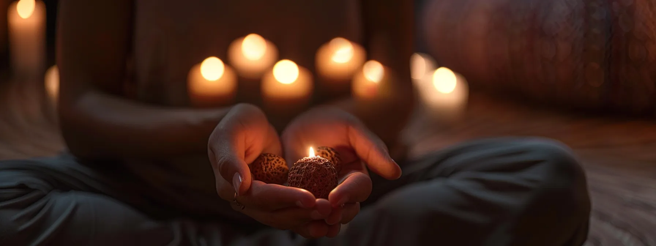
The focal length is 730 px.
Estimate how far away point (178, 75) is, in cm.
83.2
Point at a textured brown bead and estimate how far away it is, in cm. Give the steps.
Pixel: (313, 176)
Endpoints: (289, 170), (336, 182)
Size in the image = sqrt((336 - 289)^2 + (182 - 170)^2) = 49 px
Real size: about 4.2 cm
Distance from the camera = focal length * real size / size in the image = 730 * 4.2 / 49 = 62.6 cm
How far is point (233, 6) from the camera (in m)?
0.823
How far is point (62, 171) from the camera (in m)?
0.780
